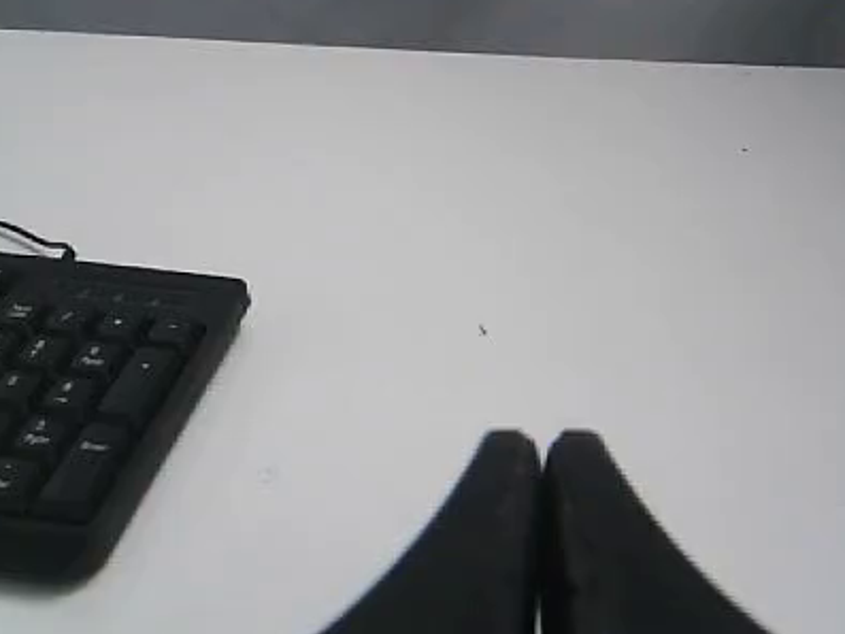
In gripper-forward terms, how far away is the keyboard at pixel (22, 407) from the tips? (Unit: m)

0.207 metres

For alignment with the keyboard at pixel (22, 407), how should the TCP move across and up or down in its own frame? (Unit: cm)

left: 16.3 centimetres / down: 8.9 centimetres

